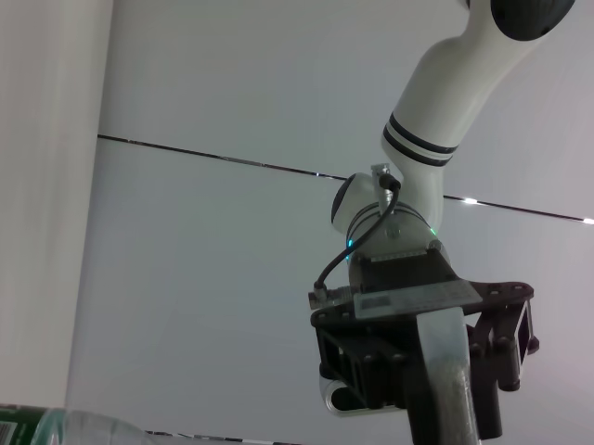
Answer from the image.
measured depth of pixel (89, 94) (centimetres):
61.8
measured depth of pixel (66, 36) (centimetres):
50.1
measured depth of pixel (264, 348) (centimetres):
79.3
measured depth of pixel (523, 388) (centimetres):
83.6
measured depth of pixel (317, 75) (centimetres):
72.7
measured depth of pixel (257, 202) (centimetres):
75.4
point-to-point distance pixel (523, 388)–pixel (264, 348) (centimetres):
38.7
